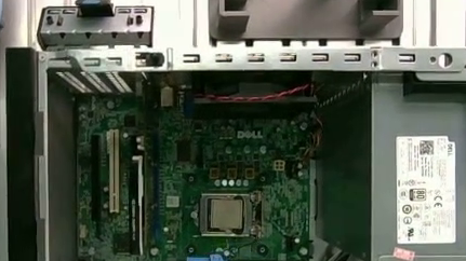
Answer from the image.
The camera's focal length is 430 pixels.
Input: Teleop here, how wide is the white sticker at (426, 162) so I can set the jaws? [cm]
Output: Close to 4.1 cm.
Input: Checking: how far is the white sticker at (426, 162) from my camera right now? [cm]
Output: Looks like 30.6 cm.
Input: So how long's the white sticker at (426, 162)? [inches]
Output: My estimate is 3.0 in.
